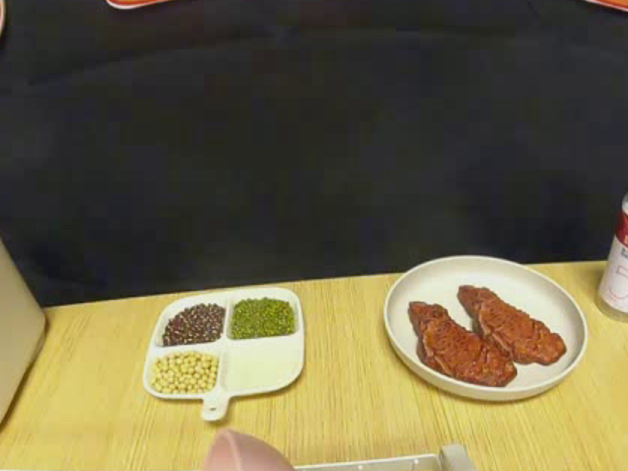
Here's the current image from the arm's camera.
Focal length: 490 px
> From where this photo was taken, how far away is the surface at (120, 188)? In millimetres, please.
Close to 586 millimetres.
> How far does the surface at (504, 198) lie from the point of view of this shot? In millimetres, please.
It's 576 millimetres away.
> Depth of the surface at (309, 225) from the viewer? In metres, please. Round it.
Roughly 0.61 metres.
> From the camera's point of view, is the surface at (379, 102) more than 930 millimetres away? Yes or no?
No.
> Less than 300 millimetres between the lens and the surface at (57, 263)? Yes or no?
No.
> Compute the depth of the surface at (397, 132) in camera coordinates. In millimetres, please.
I'd say 542 millimetres.
